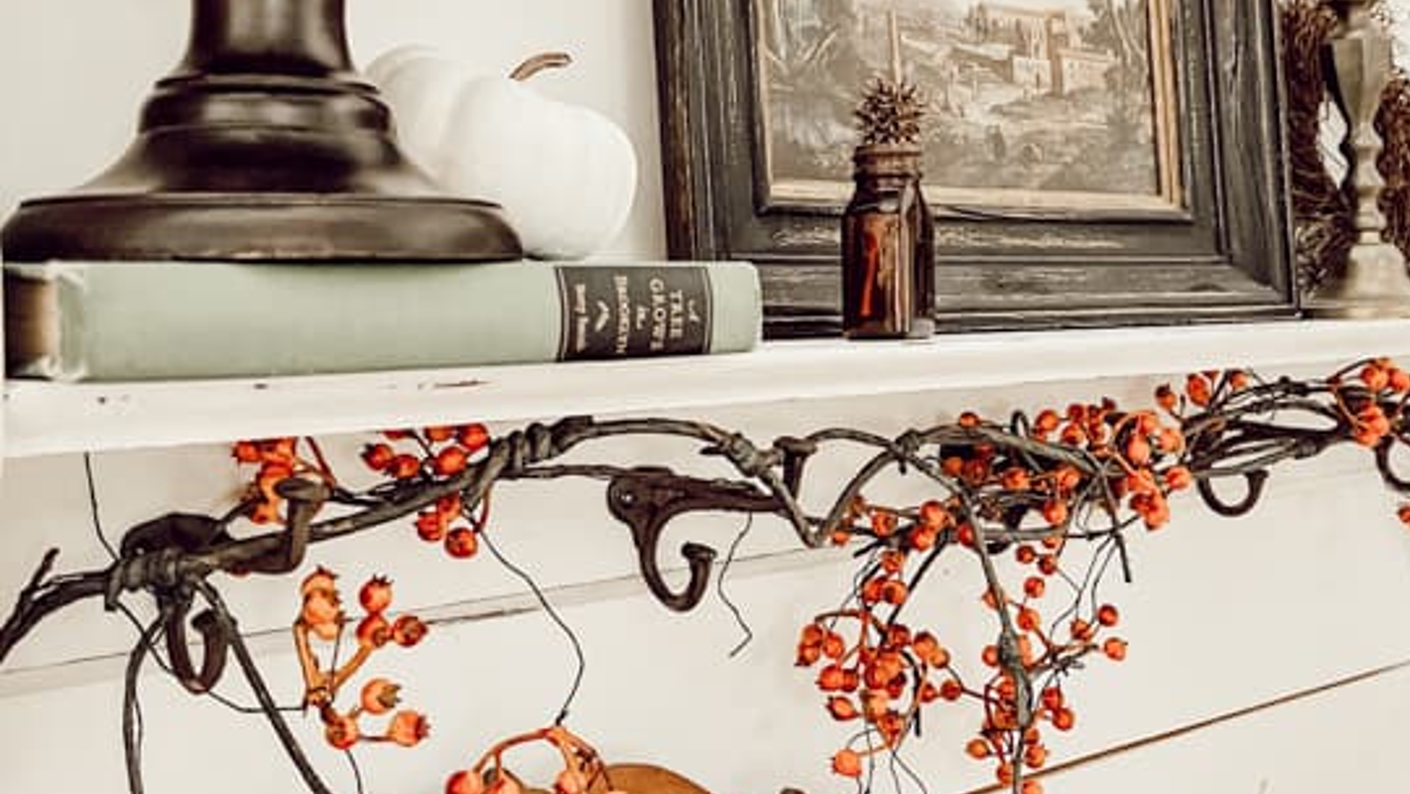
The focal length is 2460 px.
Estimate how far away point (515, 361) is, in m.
0.716
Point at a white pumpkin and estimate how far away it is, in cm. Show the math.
Pixel: (513, 147)
Edges: (377, 61), (625, 218)
Size in the image = √((625 - 377)² + (218 - 61)²) = 294 px
Actual size ≈ 9.4 cm
Depth = focal length × actual size / size in the image = 2460 × 9.4 / 294 = 78.7 cm
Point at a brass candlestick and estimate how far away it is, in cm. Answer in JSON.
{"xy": [1359, 108], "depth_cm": 113.5}
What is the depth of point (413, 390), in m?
0.694
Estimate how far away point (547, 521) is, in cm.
91.7
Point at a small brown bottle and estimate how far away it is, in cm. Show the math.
Pixel: (889, 223)
Edges: (886, 79), (889, 338)
Size in the image = √((889 - 886)² + (338 - 79)²) = 259 px
Actual size ≈ 9.2 cm
Depth = focal length × actual size / size in the image = 2460 × 9.2 / 259 = 87.4 cm
